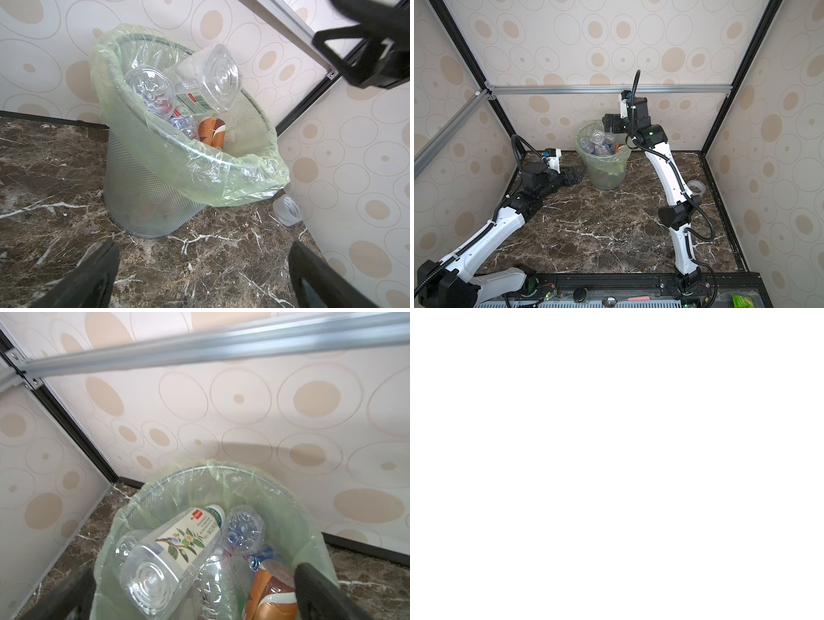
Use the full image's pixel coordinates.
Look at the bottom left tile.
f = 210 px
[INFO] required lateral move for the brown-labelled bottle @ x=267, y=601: right
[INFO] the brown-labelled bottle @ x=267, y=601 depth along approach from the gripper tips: 90 millimetres
